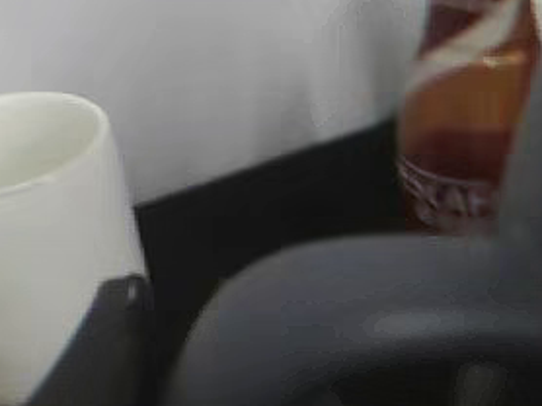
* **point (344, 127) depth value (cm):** 51
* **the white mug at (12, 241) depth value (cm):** 32
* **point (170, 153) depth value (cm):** 47
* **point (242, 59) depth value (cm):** 47
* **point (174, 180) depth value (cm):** 47
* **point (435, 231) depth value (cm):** 35
